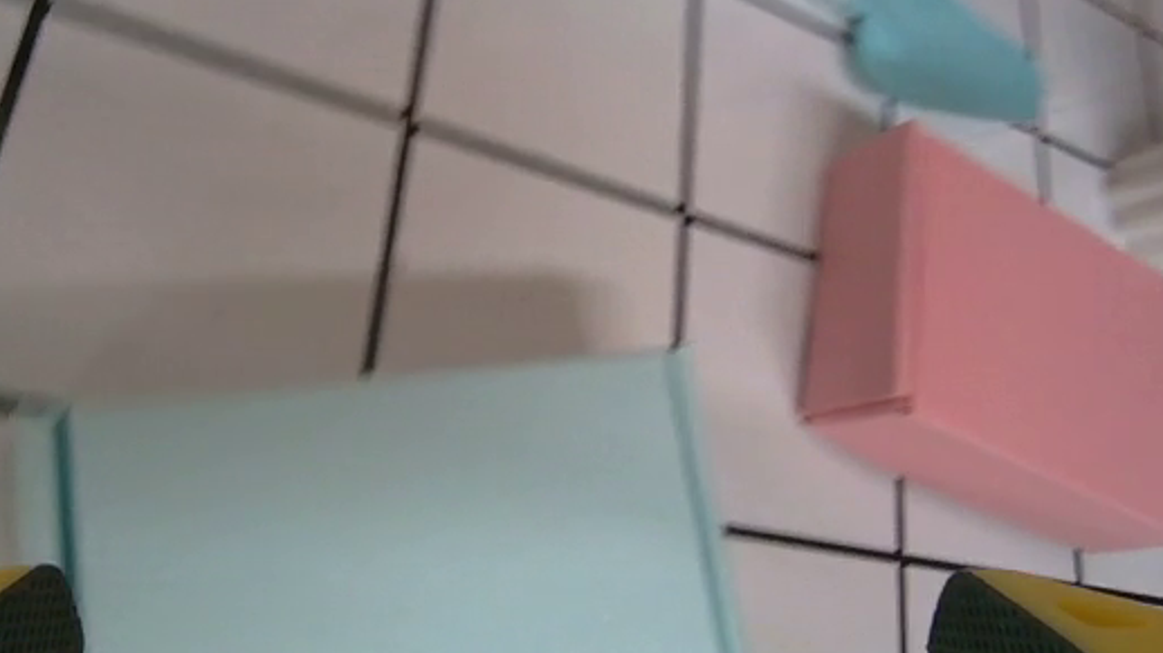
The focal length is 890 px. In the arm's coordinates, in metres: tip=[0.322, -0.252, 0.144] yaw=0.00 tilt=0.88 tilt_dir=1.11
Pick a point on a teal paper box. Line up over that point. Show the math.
Teal paper box: at (382, 598)
Where the gripper would land: (273, 587)
Error right in the image ≈ 0.022 m
Error up in the image ≈ -0.003 m
Image right, in the arm's axes = (cos(yaw), sin(yaw)) = (cos(0.00), sin(0.00)) = (1.000, 0.000)
Image up, in the arm's axes = (-sin(yaw), cos(yaw)) = (0.000, 1.000)
Move = error right × image right + error up × image up = 0.022 × (1.000, 0.000) + (-0.003) × (0.000, 1.000) = (0.022, -0.003) m
Goal = tip + move = (0.322, -0.252) + (0.022, -0.003) = (0.344, -0.255) m
Length of the move = √(0.022² + (-0.003)²) = 0.022 m
Lined up already (within 0.02 m)? 0.022 ≥ 0.02, so no
